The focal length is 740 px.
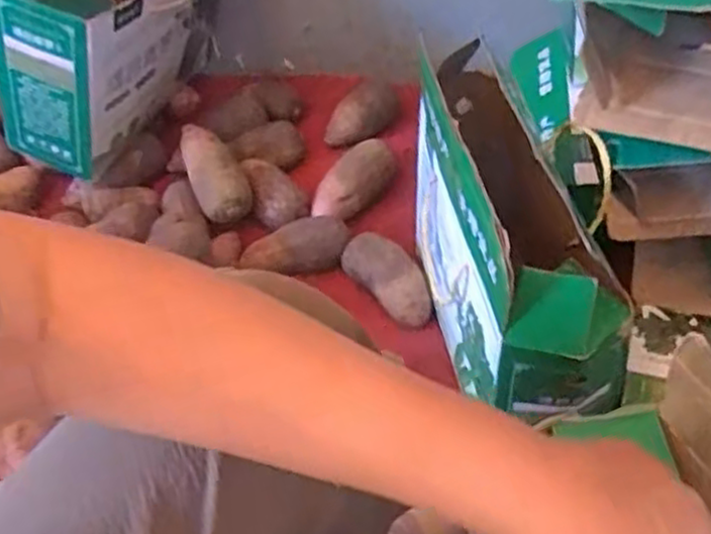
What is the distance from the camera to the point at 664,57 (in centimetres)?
64.0

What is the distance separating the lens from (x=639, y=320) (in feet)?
2.448

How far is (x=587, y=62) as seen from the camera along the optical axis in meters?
0.615

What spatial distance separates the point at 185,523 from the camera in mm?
378

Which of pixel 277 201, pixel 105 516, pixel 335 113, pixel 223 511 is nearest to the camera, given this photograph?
pixel 105 516

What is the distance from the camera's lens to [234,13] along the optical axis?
1176mm

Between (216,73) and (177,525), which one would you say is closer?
(177,525)

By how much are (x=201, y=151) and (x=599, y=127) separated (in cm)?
57.9

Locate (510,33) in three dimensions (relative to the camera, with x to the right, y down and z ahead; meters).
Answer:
(0.251, -0.377, 1.199)

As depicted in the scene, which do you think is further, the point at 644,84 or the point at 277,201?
the point at 277,201

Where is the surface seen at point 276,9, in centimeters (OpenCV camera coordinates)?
(-12.4, -40.6, 118.9)

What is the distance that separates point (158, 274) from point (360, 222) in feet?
2.596

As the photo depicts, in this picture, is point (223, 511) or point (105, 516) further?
point (223, 511)

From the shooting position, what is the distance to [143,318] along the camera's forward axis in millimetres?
281

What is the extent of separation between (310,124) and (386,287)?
0.357m

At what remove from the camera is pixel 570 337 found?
600mm

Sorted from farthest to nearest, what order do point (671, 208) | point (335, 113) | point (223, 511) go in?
point (335, 113) > point (671, 208) > point (223, 511)

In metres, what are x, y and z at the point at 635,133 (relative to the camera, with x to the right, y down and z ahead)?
(0.229, -0.109, 0.600)

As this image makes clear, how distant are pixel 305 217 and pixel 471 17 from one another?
46.8cm

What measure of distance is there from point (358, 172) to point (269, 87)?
0.298 meters

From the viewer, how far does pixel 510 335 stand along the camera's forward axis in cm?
61.8

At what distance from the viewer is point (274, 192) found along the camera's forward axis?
1.030m

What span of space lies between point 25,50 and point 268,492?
2.250 feet
